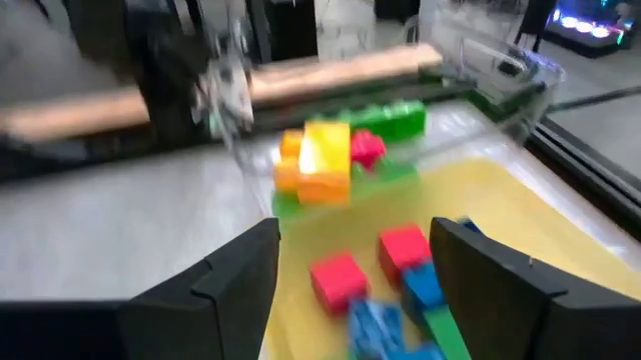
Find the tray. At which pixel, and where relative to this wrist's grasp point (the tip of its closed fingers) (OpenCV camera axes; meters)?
[500, 201], offset (0.153, 0.001, 0.184)

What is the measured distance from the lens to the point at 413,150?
357 millimetres

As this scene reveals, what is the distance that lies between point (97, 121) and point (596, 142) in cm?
198.7

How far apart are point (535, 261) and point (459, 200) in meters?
0.23

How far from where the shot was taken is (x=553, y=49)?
2.30 meters

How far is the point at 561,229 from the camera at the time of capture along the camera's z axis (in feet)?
0.88

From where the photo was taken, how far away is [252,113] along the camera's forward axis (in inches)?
16.00

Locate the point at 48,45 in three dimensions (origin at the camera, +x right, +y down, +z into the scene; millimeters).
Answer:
(-2203, -1097, 2632)

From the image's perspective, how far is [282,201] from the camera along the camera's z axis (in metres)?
0.26

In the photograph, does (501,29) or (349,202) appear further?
(501,29)

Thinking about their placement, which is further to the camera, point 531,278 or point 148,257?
point 148,257

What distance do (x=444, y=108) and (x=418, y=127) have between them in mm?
75

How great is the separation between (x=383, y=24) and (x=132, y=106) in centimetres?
274.1

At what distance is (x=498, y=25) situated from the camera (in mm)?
2694

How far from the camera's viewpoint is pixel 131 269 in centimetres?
27.4

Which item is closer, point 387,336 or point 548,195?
point 387,336

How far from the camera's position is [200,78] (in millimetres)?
334

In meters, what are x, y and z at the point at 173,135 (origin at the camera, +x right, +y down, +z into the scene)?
(-0.165, -0.051, 0.369)
